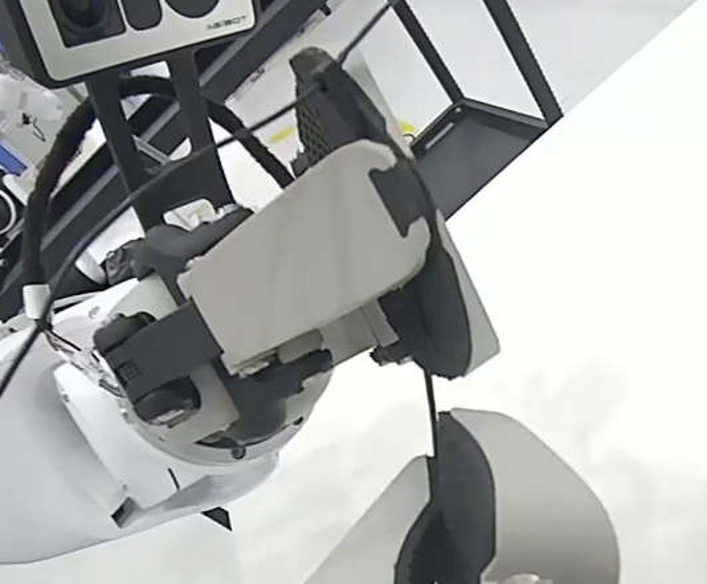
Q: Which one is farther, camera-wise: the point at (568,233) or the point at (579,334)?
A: The point at (568,233).
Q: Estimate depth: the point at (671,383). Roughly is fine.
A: 29 cm.
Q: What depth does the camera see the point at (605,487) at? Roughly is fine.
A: 27 cm.
